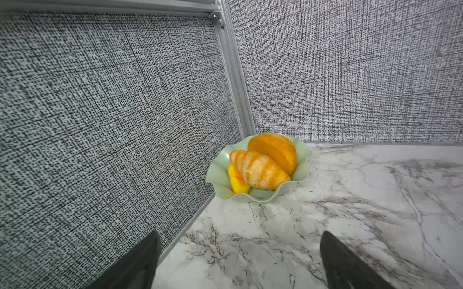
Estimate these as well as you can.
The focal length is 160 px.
Prompt: What's the physical length of the croissant located at column 258, row 170? Measure in cm.
Response: approximately 11.6 centimetres

Prompt: Give your best guess for how wide the croissant located at column 258, row 170 is. Measure in cm.
Response: approximately 6.3 centimetres

Prompt: Which is the far one, the croissant located at column 258, row 170 or the pale green wavy-rimmed bowl located at column 215, row 173?
Response: the pale green wavy-rimmed bowl

Prompt: What distance separates the pale green wavy-rimmed bowl located at column 215, row 173 from the croissant located at column 258, row 170? Measure in cm.
Response: approximately 9.6 centimetres

